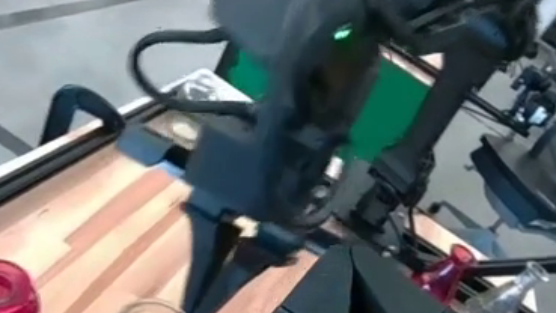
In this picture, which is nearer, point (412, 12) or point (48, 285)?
point (412, 12)

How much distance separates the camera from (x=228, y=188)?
24.6 centimetres

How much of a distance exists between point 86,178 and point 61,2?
2532 mm

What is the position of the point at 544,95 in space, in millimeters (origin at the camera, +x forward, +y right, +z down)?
(1581, 891, -204)

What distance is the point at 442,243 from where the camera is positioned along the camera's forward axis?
877 millimetres

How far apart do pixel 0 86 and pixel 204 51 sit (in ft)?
4.564

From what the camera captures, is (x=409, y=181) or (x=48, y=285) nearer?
(x=48, y=285)

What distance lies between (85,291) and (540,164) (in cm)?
247.7

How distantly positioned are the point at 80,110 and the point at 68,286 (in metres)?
0.276

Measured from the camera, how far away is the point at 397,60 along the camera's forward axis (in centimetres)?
169.4

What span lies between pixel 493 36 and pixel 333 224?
1.242 ft

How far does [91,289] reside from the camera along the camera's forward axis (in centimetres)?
49.2

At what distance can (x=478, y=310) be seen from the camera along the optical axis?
683 millimetres

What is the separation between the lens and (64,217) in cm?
54.6

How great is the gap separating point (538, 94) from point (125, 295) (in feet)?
5.217

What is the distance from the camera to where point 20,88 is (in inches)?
82.04

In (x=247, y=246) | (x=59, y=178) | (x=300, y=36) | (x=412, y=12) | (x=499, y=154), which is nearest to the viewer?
(x=300, y=36)

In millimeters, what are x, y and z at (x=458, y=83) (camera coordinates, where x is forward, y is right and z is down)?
(568, 214, -86)

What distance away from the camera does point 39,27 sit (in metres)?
2.497

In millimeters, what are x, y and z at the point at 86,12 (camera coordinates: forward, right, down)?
(2837, -1062, -801)

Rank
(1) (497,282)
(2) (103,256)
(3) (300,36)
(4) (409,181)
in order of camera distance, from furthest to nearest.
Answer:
(1) (497,282) > (4) (409,181) > (2) (103,256) > (3) (300,36)

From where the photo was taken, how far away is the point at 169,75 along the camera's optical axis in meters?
2.746
